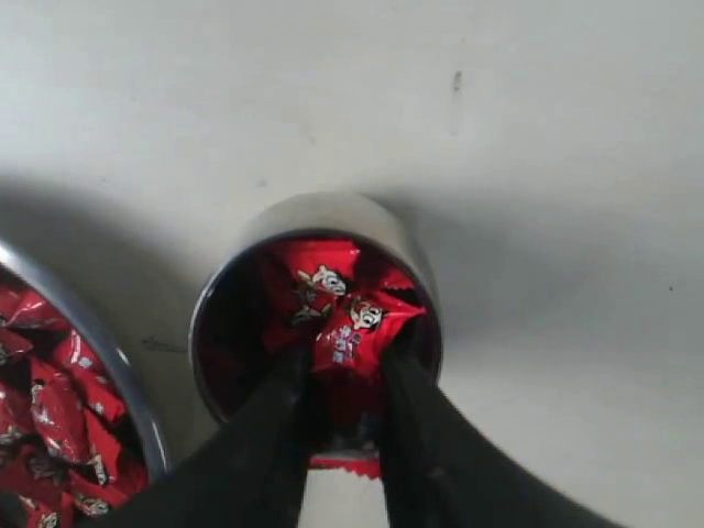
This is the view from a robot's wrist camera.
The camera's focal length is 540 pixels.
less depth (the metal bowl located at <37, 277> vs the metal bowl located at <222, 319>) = The metal bowl located at <222, 319>.
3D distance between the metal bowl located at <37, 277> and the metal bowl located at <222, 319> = 0.075m.
